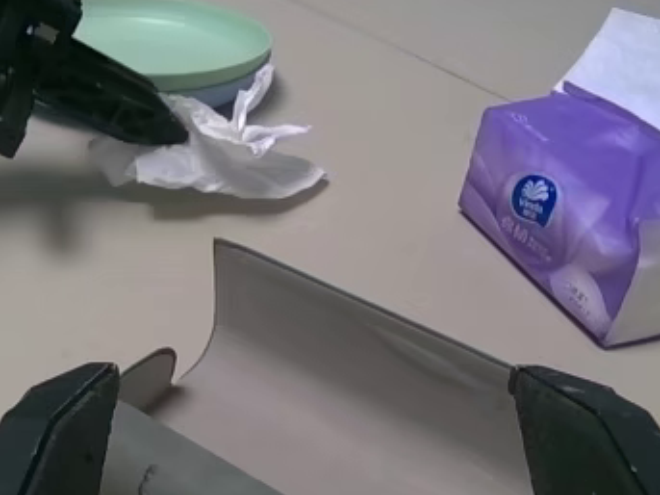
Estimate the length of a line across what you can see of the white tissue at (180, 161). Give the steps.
Actual span ≈ 10.2 cm
Opposite edges: (114, 183), (295, 125)
Span in the image = √((295 - 114)² + (183 - 125)²) = 190 px
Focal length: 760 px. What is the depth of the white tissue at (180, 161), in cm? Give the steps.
Distance = focal length · actual span / span in the image = 760 · 10.2 / 190 = 40.8 cm
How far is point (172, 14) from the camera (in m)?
0.570
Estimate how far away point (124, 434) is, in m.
0.225
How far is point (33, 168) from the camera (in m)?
0.400
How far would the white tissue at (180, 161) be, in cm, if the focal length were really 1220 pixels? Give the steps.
Distance = focal length · actual span / span in the image = 1220 · 10.2 / 190 = 65.5 cm
